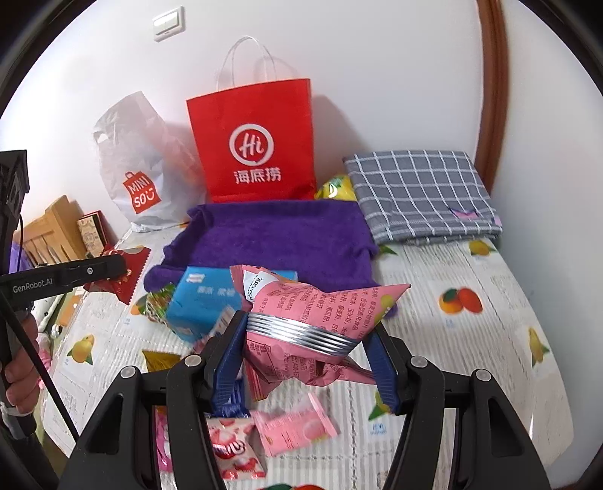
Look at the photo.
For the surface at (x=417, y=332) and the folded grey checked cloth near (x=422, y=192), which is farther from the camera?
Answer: The folded grey checked cloth near (x=422, y=192) is further.
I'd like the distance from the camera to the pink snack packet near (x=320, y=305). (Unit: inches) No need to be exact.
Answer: 4 in from the camera.
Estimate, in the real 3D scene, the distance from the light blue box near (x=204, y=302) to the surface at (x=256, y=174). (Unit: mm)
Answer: Approximately 282 mm.
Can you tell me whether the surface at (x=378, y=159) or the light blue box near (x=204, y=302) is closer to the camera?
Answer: The light blue box near (x=204, y=302) is nearer the lens.
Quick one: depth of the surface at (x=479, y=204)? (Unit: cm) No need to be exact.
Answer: Depth: 42 cm.
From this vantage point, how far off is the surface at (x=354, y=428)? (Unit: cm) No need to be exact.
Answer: That's 18 cm.
